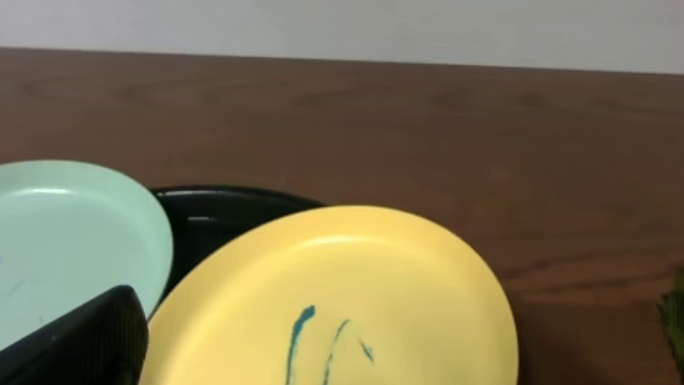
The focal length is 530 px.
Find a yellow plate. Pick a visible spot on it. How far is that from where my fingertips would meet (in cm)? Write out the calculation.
Where the fingertips would meet: at (389, 321), depth ≈ 9.5 cm
Yellow plate: at (338, 323), depth ≈ 27.7 cm
Forward = object depth - fingertip depth = 27.7 - 9.5 = 18.2 cm
Right of the fingertips ≈ -2.7 cm
Down from the fingertips ≈ 6.9 cm
Distance = √(forward² + right² + down²) = √(18.2² + (-2.7)² + 6.9²) = 19.7 cm
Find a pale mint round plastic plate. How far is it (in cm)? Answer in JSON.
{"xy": [8, 242], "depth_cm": 31.8}
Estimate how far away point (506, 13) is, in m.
0.577
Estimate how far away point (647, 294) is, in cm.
32.0
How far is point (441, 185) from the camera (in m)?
0.417
